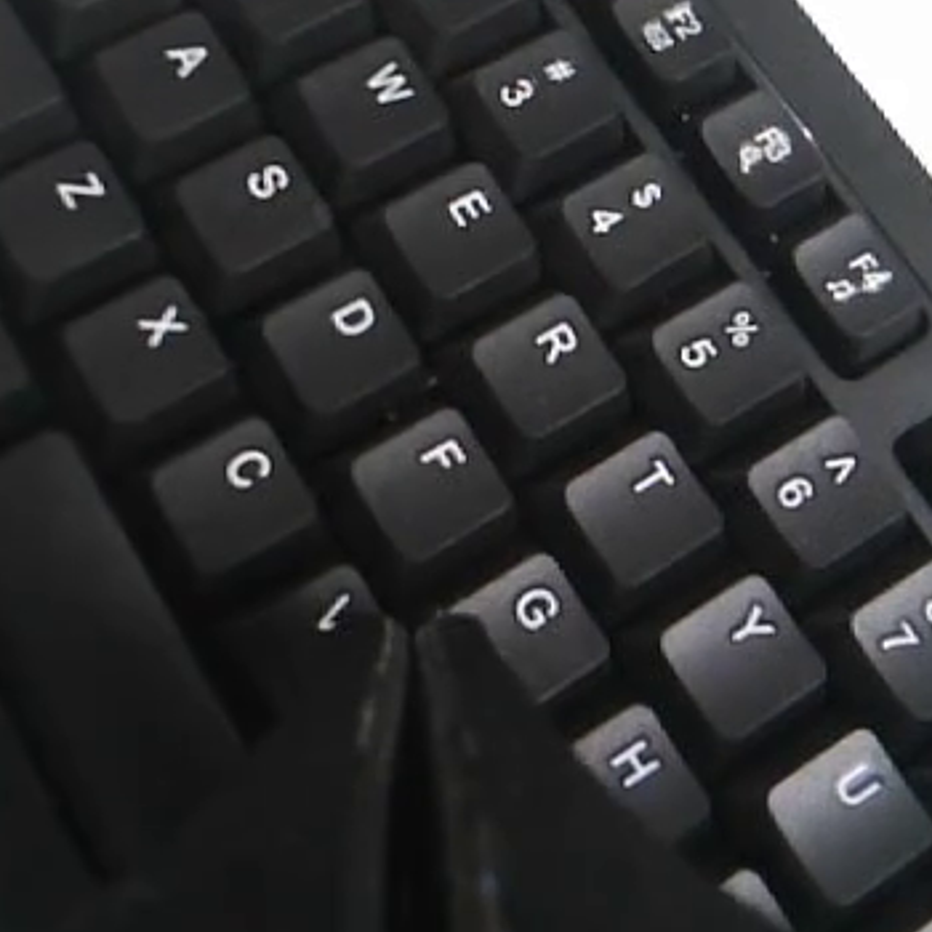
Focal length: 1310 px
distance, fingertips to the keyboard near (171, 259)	66 millimetres
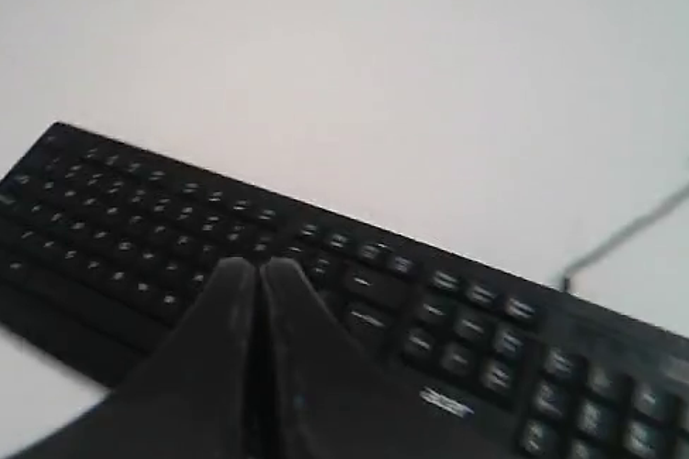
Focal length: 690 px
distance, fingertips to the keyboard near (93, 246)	330 millimetres
